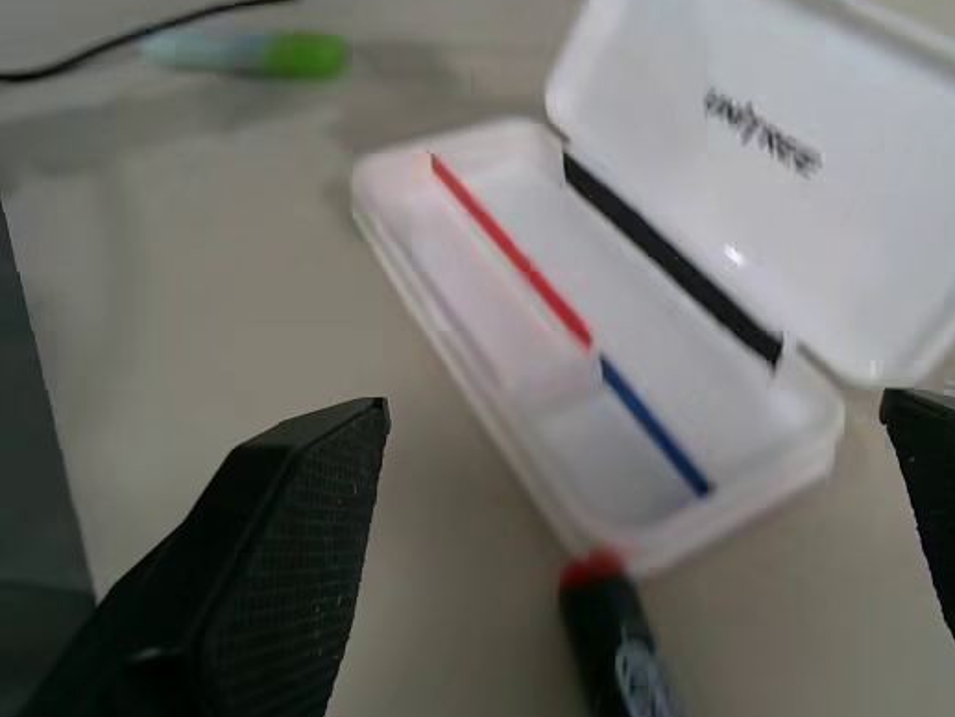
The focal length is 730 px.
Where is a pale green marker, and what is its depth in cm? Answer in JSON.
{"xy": [283, 56], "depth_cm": 39.0}
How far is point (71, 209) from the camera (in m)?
0.31
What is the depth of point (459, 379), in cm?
24.5
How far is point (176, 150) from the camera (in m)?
0.35
